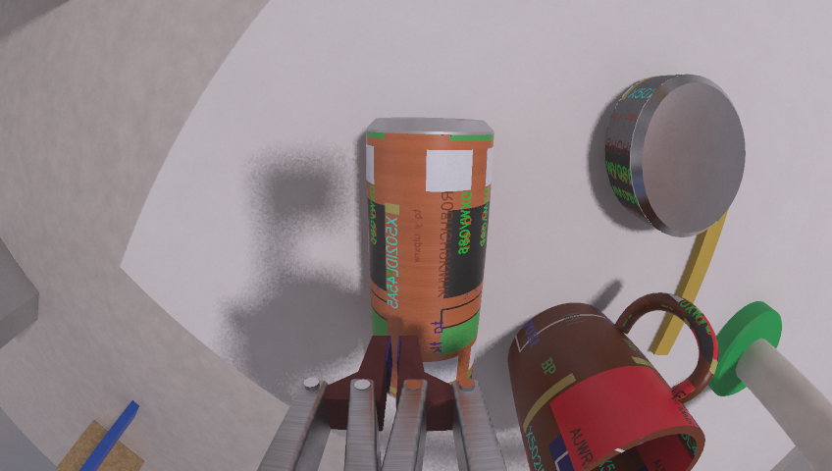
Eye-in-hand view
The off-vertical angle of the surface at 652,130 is 89 degrees.
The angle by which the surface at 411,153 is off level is 15 degrees.
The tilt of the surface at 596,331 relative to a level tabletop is 87 degrees.
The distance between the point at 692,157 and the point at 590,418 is 5.1 inches.
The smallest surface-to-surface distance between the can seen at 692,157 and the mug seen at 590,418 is 1.2 inches.
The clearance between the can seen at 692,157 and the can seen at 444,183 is 2.6 inches.
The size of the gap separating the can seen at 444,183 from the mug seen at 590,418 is 1.0 inches.
